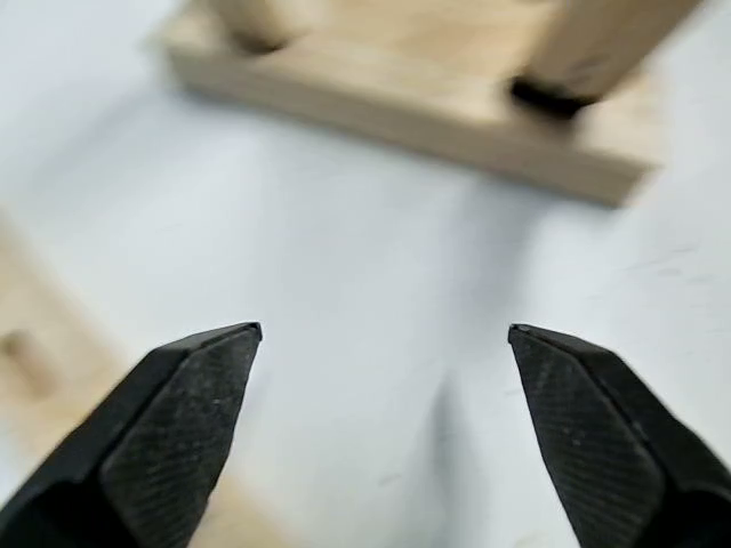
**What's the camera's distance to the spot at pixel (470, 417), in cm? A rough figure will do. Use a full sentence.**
The depth at the spot at pixel (470, 417) is 12 cm.

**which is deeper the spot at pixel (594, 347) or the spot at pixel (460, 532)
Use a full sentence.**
Of the spot at pixel (594, 347) and the spot at pixel (460, 532), the camera is farther from the spot at pixel (460, 532).

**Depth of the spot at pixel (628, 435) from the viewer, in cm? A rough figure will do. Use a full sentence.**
From where the picture was taken, the spot at pixel (628, 435) is about 5 cm away.

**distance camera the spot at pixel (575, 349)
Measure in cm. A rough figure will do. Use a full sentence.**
In this image, the depth of the spot at pixel (575, 349) is roughly 7 cm.

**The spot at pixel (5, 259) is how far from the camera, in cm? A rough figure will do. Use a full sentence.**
Relative to the camera, the spot at pixel (5, 259) sits at a depth of 15 cm.

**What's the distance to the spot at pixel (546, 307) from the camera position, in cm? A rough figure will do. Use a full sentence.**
Relative to the camera, the spot at pixel (546, 307) sits at a depth of 14 cm.

